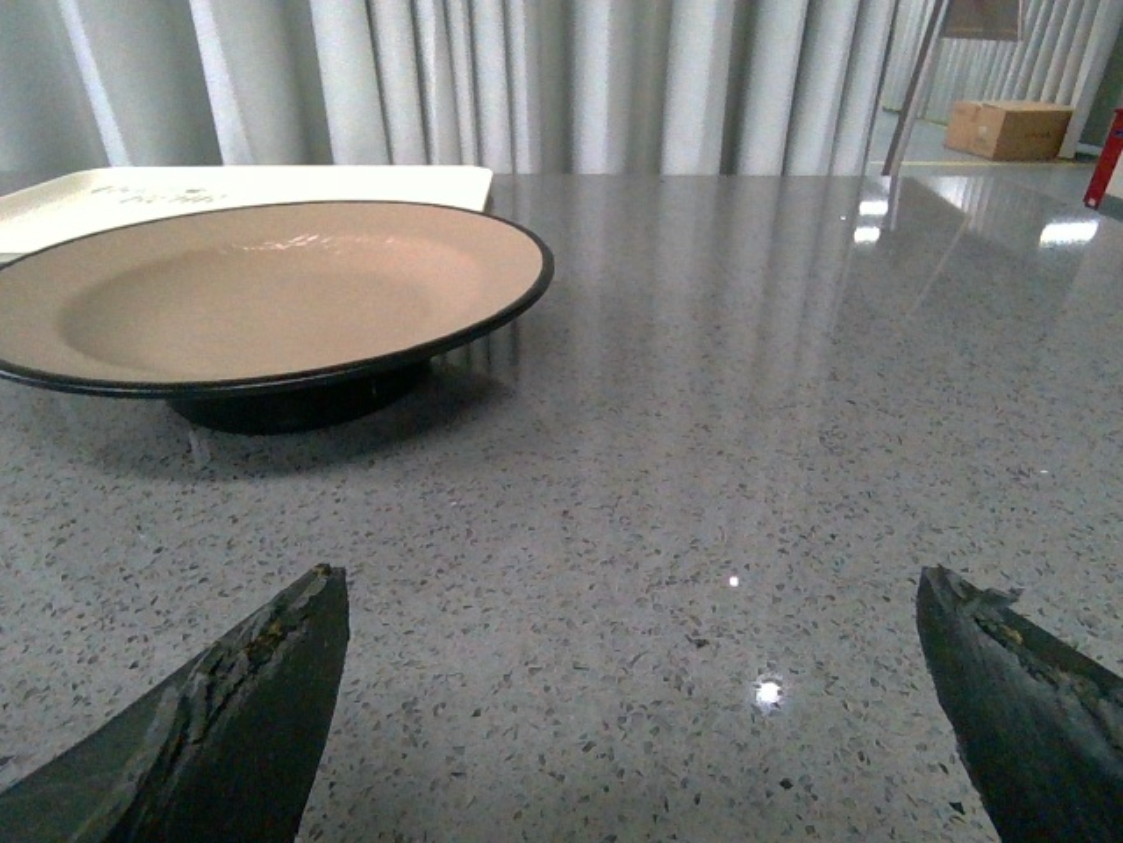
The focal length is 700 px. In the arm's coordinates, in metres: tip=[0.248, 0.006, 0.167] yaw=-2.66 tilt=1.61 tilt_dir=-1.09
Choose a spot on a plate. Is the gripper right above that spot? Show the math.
Plate: pixel (216, 306)
Where the gripper would land: below the picture
Gap right in the picture ≈ -0.168 m
Gap up in the picture ≈ 0.230 m
Picture right, in the arm's axes = (cos(yaw), sin(yaw)) = (cos(-2.66), sin(-2.66)) = (-0.886, -0.463)
Picture up, in the arm's axes = (-sin(yaw), cos(yaw)) = (0.463, -0.886)
Move = gap right × picture right + gap up × picture up = -0.168 × (-0.886, -0.463) + 0.230 × (0.463, -0.886) = (0.255, -0.126) m
Goal = tip + move = (0.248, 0.006) + (0.255, -0.126) = (0.503, -0.120) m
Distance to move = √(0.255² + (-0.126)²) = 0.284 m
Lined up (within 0.02 m)? 0.284 ≥ 0.02, so no
